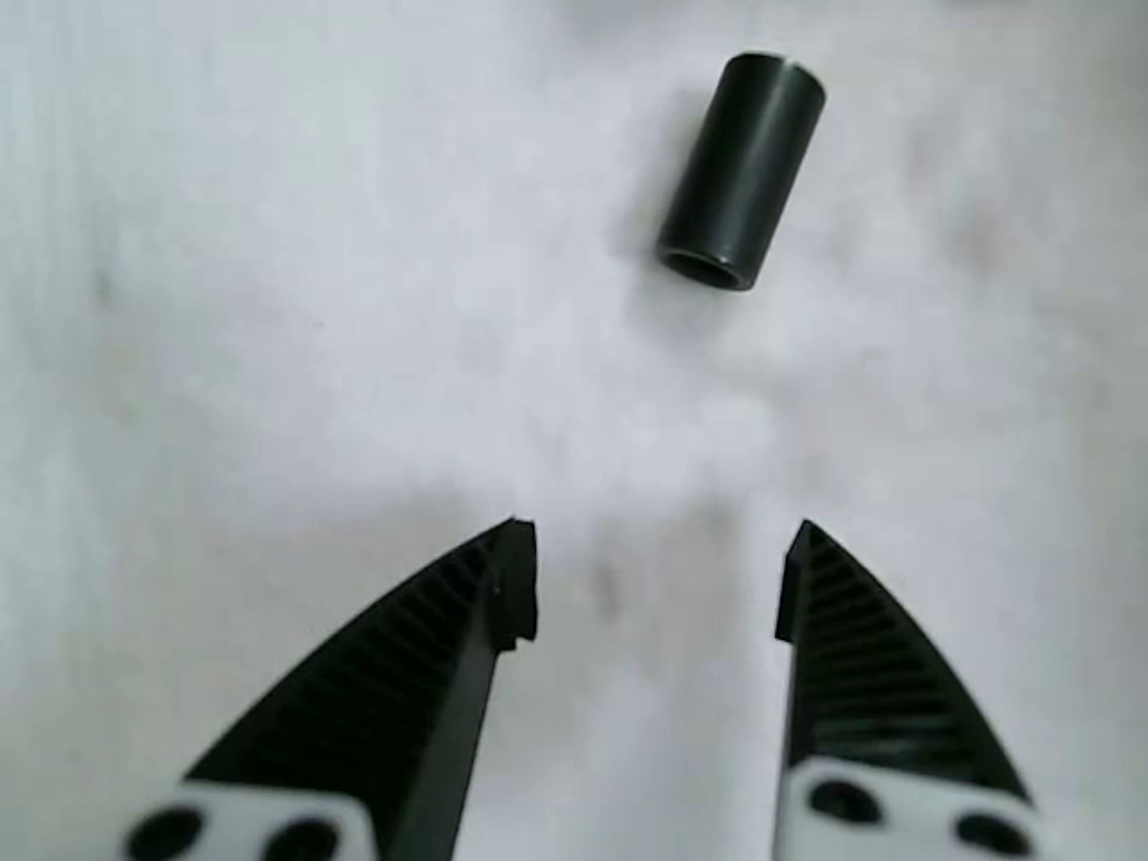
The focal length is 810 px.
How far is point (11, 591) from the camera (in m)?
0.160
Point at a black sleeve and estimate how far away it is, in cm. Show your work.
Pixel: (743, 173)
Edges: (693, 151), (790, 189)
Apparent size = sqrt((790 - 693)^2 + (189 - 151)^2) = 104 px
Physical size ≈ 1.7 cm
Depth = focal length * physical size / apparent size = 810 * 1.7 / 104 = 13.2 cm
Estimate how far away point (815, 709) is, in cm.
8.8
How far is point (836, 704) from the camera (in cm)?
8.9
